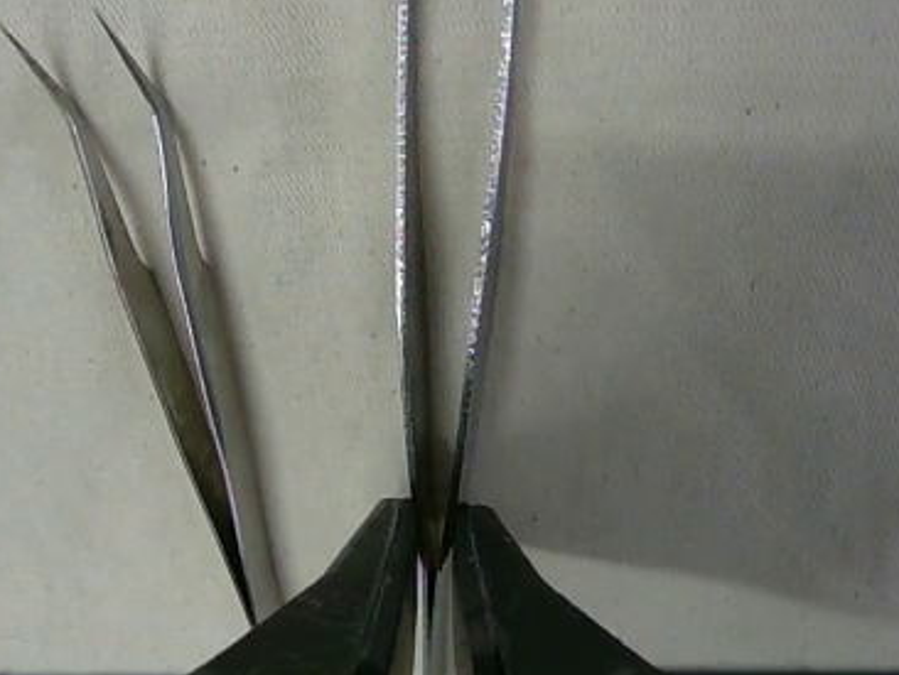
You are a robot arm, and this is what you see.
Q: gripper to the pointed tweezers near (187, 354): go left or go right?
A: left
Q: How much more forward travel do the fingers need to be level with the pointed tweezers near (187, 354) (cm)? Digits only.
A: 2.0
